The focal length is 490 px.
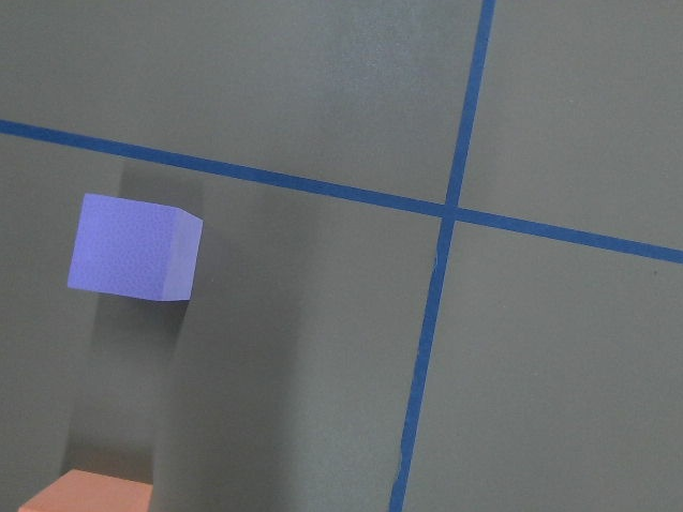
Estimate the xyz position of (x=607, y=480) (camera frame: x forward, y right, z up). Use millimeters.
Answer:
(372, 201, -170)

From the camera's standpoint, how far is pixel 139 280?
31.3cm

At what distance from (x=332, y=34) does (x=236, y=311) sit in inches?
8.90

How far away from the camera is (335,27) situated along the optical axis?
385mm

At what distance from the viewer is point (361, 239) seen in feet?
1.237

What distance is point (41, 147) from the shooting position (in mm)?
375

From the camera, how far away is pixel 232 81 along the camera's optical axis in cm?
38.1

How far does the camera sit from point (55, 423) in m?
0.366

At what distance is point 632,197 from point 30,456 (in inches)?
19.48

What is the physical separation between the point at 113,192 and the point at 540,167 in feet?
1.077

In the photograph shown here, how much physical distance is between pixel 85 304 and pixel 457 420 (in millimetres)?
292

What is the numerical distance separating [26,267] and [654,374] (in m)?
0.483

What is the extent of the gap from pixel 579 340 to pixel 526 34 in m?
0.241

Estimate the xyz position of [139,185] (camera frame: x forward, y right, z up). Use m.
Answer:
(0.376, -0.153, 0.053)

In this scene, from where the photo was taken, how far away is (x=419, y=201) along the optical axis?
37.9cm

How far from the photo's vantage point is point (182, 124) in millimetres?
378

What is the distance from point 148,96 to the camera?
1.243ft

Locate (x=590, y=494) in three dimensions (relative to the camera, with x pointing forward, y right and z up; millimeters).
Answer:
(372, 187, -180)
